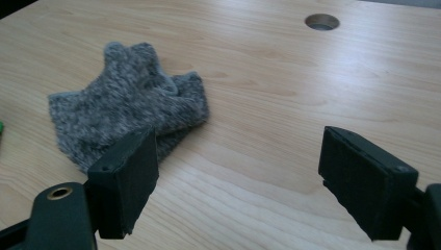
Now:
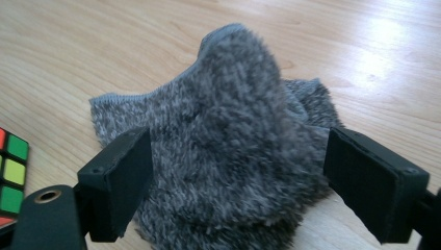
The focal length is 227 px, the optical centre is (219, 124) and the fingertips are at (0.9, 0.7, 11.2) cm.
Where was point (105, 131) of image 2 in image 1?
[55, 112]
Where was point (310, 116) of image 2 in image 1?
[183, 93]
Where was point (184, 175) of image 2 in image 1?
[90, 123]
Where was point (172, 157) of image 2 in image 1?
[85, 116]
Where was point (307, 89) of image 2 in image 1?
[185, 78]
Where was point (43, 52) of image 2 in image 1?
[20, 72]
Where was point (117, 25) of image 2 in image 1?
[75, 50]
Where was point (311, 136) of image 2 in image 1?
[164, 99]
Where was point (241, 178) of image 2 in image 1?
[116, 119]
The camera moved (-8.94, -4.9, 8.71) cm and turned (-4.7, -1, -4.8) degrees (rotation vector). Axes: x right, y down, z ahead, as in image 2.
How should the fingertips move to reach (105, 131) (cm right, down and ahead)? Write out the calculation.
Match in image 1: (55, 112)
Lens distortion: small
Corrected for the turn = (55, 112) rotated by (4.7, 1, 4.8) degrees = (62, 80)
Disparity in y = 80 - 131 = -51 px
Pixels from centre = 80 - 124 = -44 px
Depth = (focal length * move down - pixels from centre * move ahead) / disparity = (227 * (-4.9) - (-44) * 8.71) / (-51) = (-1112.3 - (-383.24)) / (-51) = -729.06 / (-51) = 14.3 cm
Right of the camera = (x - centre x) * depth / focal length = (105 - 219) * 14.3 / 227 = -7.2 cm
Down from the camera = (y - centre y) * depth / focal length = (131 - 124) * 14.3 / 227 = 0.4 cm
From the fingertips = (right, down, depth) - fingertips = (-7.2, 0.4, 14.3) - (0.9, 0.7, 11.2) = (-8.1, -0.3, 3.1) cm
Is that point where the fingertips would close? no
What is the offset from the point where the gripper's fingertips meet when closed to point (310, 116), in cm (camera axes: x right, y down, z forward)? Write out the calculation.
Match in image 1: (183, 93)
Lens distortion: small
Corrected for the turn = (183, 93) rotated by (4.7, 1, 4.8) degrees = (190, 71)
Disparity in x = 190 - 310 = -120 px
Pixels from centre = 190 - 219 = -29 px
Depth = (focal length * move right - pixels from centre * move ahead) / disparity = (227 * (-8.94) - (-29) * 8.71) / (-120) = (-2029.38 - (-252.59)) / (-120) = -1776.79 / (-120) = 14.8 cm
Right of the camera = (x - centre x) * depth / focal length = (310 - 219) * 14.8 / 227 = 5.9 cm
Down from the camera = (y - centre y) * depth / focal length = (116 - 124) * 14.8 / 227 = -0.5 cm
From the fingertips = (right, down, depth) - fingertips = (5.9, -0.5, 14.8) - (0.9, 0.7, 11.2) = (5.0, -1.2, 3.6) cm
Is that point where the fingertips would close? no
